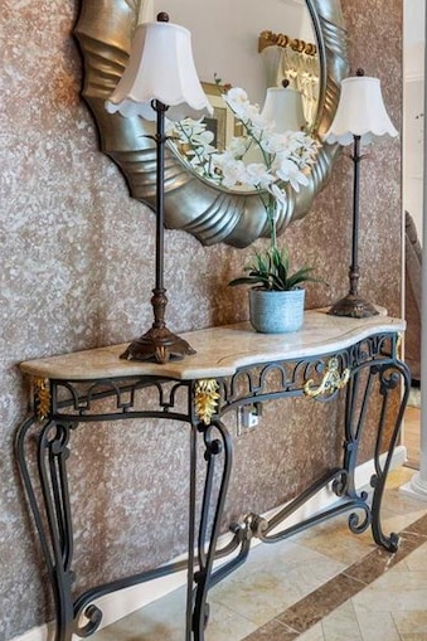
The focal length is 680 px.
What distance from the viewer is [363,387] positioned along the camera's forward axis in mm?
3061

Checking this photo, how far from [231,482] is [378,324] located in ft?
2.53

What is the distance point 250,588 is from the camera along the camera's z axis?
239 cm

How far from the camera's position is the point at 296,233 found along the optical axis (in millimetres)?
2689

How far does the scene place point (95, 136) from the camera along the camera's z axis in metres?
1.99

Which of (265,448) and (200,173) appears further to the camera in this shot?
(265,448)

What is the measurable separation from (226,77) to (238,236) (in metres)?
0.56

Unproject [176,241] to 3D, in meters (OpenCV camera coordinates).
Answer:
(-0.12, -0.27, 2.26)

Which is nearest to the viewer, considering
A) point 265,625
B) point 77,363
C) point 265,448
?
point 77,363

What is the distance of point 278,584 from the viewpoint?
2.40 m

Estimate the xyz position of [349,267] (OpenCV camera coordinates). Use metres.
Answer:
(0.58, -0.23, 2.88)

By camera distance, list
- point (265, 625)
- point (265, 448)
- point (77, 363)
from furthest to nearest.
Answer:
point (265, 448)
point (265, 625)
point (77, 363)

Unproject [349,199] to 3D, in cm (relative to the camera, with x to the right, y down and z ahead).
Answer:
(60, -53, 293)

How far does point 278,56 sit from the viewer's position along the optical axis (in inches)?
96.7

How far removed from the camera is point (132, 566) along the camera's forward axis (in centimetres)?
227

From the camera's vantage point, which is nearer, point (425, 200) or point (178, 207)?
point (178, 207)

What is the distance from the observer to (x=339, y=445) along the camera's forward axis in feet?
9.90

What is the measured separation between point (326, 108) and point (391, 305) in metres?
1.04

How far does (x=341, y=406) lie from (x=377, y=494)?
0.48m

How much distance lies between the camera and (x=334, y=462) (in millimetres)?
3004

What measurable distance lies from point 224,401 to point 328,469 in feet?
3.99

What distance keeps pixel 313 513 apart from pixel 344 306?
2.98 ft

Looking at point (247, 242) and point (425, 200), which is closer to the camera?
point (247, 242)
